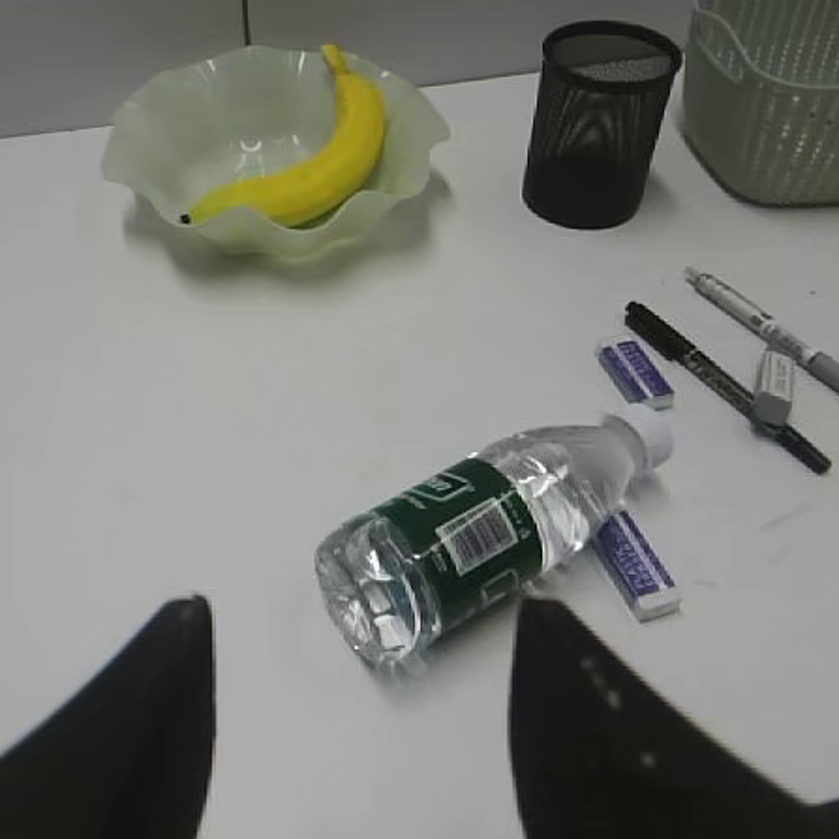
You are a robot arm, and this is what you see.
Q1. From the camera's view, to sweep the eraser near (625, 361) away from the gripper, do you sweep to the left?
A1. no

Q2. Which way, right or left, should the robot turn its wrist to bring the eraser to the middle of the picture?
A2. right

